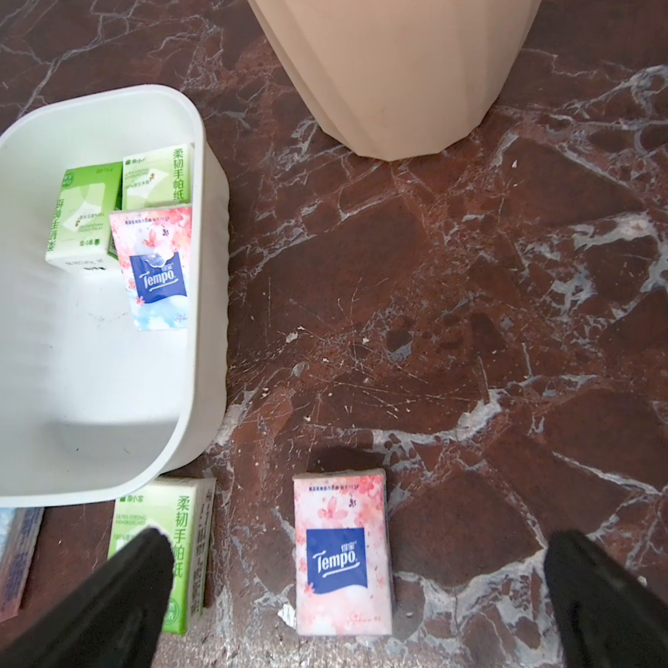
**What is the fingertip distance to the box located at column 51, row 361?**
approx. 30.6cm

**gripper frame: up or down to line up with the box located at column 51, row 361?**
down

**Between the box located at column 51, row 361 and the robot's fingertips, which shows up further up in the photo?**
the box located at column 51, row 361

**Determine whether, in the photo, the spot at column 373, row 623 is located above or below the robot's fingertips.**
below

